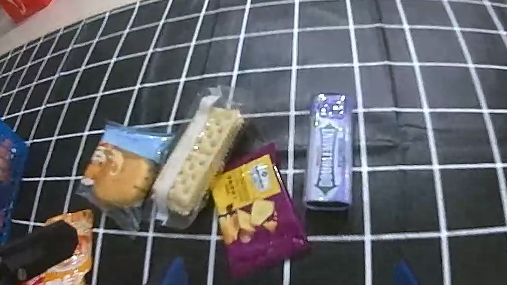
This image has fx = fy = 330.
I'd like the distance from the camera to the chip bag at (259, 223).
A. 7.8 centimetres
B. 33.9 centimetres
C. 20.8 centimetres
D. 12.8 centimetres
C. 20.8 centimetres
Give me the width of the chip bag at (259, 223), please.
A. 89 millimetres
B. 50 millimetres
B. 50 millimetres
